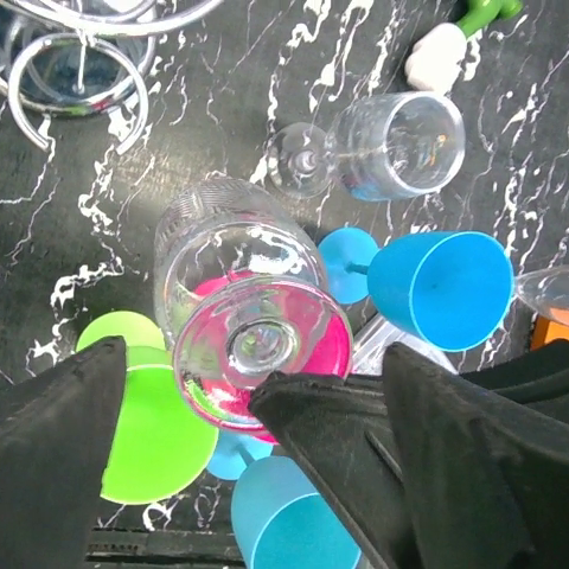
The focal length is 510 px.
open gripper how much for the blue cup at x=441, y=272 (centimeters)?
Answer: 9.8
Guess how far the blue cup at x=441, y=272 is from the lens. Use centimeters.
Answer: 40.6
